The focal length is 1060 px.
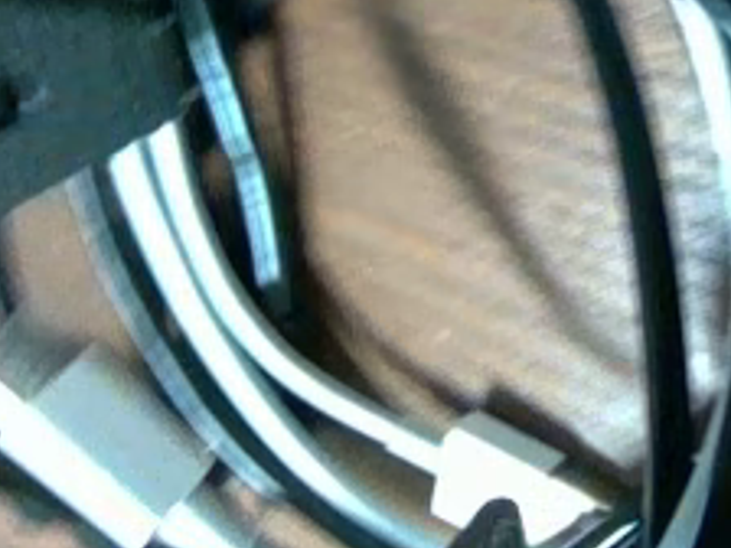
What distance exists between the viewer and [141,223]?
0.143 meters

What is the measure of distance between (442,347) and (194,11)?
49mm

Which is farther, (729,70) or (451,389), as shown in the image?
(451,389)

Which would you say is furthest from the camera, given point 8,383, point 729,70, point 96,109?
point 8,383

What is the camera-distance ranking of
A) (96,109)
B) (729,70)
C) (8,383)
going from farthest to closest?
1. (8,383)
2. (96,109)
3. (729,70)

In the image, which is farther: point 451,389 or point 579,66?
point 451,389

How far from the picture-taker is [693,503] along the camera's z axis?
0.318 feet

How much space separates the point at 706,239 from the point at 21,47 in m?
0.071

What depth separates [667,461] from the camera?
105 millimetres

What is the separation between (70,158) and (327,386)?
0.042 metres

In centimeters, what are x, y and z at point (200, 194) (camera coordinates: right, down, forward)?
(-1.9, -1.0, 14.0)

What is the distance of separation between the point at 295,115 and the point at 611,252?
1.83 inches

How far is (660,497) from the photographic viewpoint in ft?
0.348

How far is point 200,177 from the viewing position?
5.53 inches

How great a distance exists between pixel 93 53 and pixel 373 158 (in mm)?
32

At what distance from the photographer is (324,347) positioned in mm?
151

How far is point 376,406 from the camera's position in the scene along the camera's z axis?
5.65 inches

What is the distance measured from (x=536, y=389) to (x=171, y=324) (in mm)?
52

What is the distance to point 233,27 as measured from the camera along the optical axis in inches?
5.00

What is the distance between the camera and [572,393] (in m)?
0.122

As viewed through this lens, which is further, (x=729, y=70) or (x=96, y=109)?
(x=96, y=109)

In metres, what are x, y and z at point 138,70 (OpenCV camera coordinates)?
(-0.024, -0.022, 0.123)

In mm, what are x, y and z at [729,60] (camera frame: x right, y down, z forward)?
(30, -18, 84)
